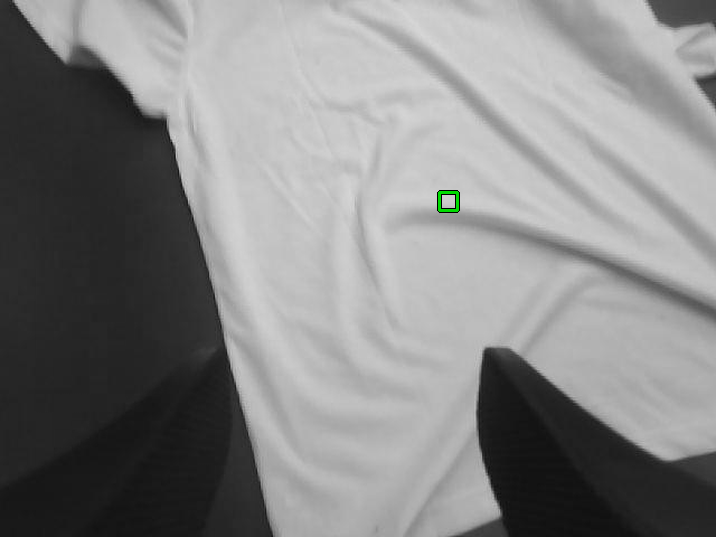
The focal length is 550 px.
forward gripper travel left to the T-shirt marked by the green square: 34 centimetres.
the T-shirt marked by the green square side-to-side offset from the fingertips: Right 8 centimetres.
